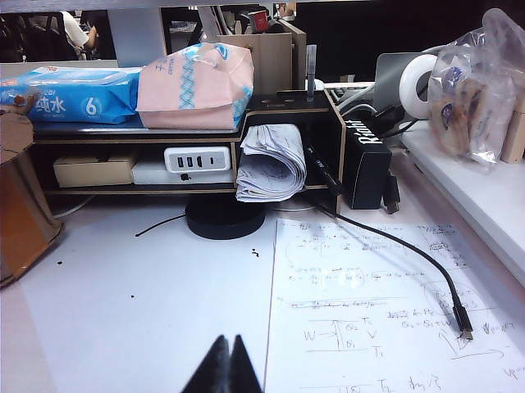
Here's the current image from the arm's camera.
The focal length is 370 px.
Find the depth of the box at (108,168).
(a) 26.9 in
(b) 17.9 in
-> b
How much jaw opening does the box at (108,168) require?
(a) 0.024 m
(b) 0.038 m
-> b
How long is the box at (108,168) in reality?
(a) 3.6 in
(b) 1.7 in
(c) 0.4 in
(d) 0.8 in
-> a
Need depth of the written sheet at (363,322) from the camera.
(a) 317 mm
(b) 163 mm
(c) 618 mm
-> a
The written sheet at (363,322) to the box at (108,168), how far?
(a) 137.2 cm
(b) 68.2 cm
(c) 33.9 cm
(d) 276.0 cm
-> c
